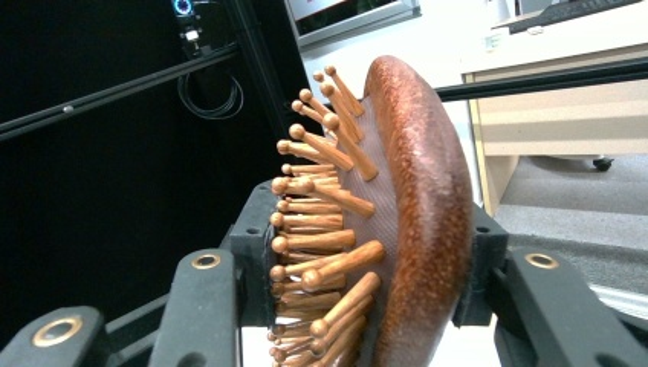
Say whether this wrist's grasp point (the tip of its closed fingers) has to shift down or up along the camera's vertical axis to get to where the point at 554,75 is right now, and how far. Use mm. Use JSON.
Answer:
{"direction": "up", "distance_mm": 268}

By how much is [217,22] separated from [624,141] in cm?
146.7

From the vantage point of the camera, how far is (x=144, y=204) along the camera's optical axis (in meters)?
1.207

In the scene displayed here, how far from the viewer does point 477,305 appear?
0.270 feet

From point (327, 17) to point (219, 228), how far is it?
3.323 ft

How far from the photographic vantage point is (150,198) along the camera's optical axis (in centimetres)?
122.1

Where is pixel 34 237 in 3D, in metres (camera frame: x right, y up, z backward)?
(-0.847, -0.160, -0.967)

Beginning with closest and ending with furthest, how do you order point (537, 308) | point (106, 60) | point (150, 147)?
point (537, 308) < point (106, 60) < point (150, 147)

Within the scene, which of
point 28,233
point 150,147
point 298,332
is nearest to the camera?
point 298,332

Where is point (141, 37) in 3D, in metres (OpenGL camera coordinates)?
(-0.626, 0.502, -1.136)

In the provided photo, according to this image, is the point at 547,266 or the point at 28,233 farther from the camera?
the point at 28,233

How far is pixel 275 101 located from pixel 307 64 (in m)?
0.306

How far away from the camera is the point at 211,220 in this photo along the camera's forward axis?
1431 mm

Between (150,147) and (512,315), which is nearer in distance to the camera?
(512,315)

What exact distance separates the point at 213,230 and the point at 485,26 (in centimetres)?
143.5

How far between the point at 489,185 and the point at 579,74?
71.5 centimetres

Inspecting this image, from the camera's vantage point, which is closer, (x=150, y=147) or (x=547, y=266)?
(x=547, y=266)

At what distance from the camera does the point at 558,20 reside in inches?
44.50

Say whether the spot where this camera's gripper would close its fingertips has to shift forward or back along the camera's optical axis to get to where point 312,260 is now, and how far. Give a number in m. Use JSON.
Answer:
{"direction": "back", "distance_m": 0.025}

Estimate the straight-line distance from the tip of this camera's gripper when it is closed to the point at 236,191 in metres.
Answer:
1.452

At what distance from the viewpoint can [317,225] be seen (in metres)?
0.091

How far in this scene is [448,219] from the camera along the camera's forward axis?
0.061 metres

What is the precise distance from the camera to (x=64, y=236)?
40.37 inches

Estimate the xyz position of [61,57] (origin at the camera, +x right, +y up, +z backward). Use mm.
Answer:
(-776, 374, -979)

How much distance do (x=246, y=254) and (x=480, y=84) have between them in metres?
0.991

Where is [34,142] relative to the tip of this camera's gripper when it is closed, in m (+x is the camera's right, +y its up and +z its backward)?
(-0.834, 0.121, -0.829)

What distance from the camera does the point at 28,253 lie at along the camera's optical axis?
0.960 m
